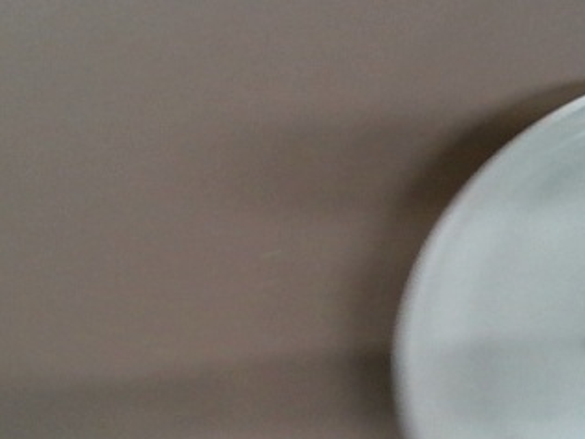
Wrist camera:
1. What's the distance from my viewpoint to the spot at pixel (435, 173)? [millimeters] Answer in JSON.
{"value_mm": 255}
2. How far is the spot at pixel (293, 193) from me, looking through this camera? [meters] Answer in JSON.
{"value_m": 0.256}
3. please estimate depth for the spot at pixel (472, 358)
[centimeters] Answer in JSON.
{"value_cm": 26.8}
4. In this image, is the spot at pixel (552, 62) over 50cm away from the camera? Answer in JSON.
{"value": false}
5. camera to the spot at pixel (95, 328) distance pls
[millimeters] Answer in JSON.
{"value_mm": 267}
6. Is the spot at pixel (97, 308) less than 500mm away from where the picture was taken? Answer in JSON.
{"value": true}
